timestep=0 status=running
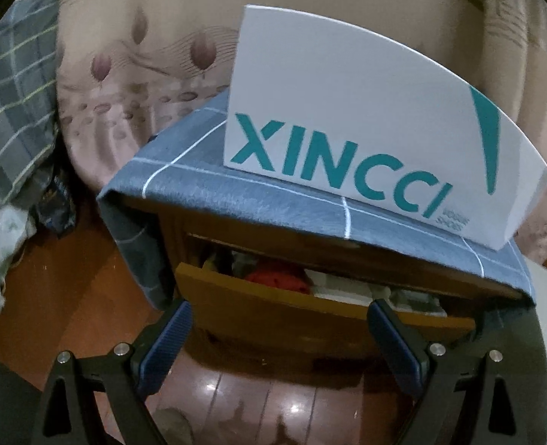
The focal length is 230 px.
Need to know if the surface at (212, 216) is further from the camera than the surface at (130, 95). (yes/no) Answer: No
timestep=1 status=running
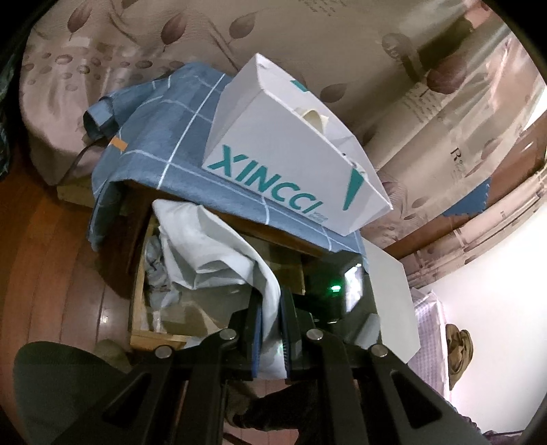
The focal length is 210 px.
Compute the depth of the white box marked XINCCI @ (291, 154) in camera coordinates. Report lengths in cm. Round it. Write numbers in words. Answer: Twenty-one centimetres
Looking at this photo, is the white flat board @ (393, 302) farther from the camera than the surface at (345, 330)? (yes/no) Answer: Yes
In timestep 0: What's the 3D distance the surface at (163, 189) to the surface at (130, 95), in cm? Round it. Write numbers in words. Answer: Forty-six centimetres
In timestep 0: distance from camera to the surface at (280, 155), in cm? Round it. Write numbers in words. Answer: Sixteen centimetres
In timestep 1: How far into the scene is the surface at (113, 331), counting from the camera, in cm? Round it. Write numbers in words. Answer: Forty-one centimetres
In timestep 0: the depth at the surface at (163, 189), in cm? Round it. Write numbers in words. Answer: Fourteen centimetres
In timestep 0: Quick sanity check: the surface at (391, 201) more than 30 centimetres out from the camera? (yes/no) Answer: No
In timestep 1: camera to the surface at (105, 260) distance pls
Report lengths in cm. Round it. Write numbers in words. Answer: Forty-eight centimetres
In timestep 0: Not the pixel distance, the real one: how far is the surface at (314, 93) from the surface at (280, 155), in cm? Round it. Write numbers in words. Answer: Five centimetres
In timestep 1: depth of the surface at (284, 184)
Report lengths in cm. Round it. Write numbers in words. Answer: Twenty-six centimetres
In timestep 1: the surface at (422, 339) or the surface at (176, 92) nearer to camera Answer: The surface at (176, 92)
